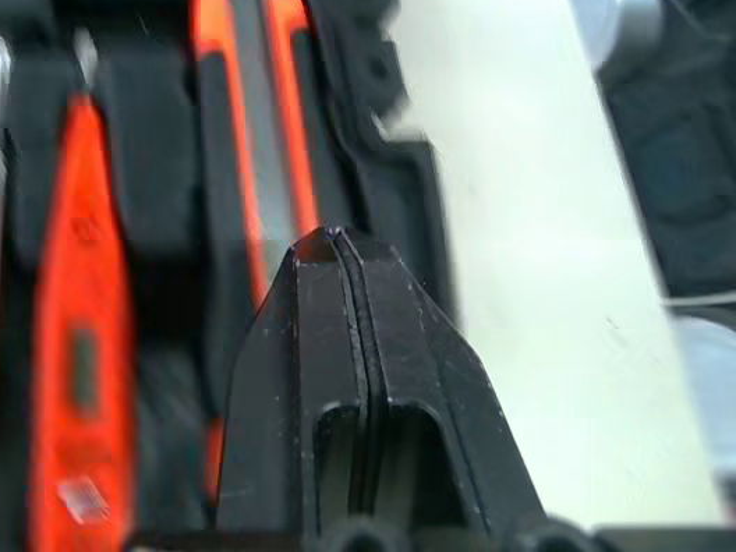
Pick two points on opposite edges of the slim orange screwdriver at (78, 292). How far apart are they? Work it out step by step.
True size ≈ 1.8 cm
Endpoints: (38, 292), (128, 292)
Size in the image = 128 − 38 = 90 px
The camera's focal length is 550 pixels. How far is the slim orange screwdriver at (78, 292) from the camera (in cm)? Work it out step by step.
Depth = focal length × true size / size in the image = 550 × 1.8 / 90 = 11.0 cm
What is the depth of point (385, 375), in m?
0.06
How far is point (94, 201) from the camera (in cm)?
11.7
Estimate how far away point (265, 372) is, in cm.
6.4
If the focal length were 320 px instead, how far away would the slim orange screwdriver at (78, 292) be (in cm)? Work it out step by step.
Depth = focal length × true size / size in the image = 320 × 1.8 / 90 = 6.4 cm
